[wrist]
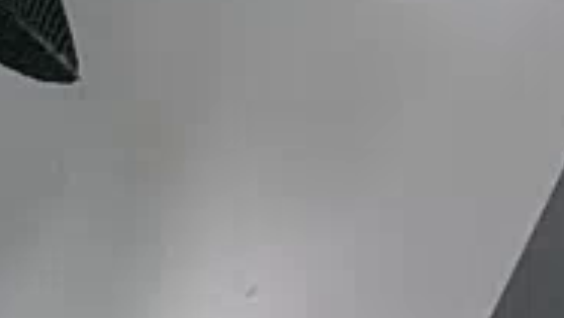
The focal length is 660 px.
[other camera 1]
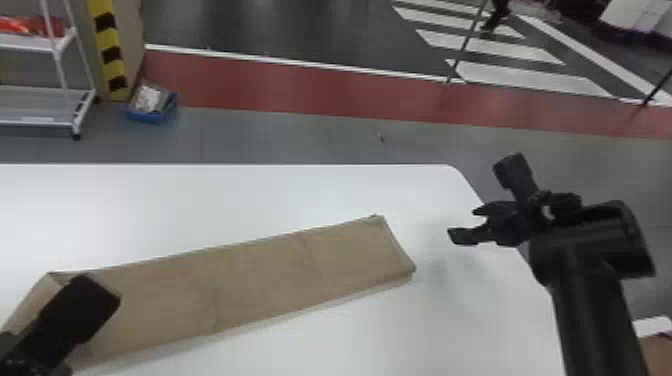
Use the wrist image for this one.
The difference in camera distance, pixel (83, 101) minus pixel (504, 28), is -4 inches.
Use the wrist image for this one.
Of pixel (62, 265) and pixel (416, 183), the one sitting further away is pixel (416, 183).
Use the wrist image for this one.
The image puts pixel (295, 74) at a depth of 11 inches.
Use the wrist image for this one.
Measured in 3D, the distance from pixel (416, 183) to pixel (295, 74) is 4 inches.
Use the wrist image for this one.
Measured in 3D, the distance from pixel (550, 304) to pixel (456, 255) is 61 inches.
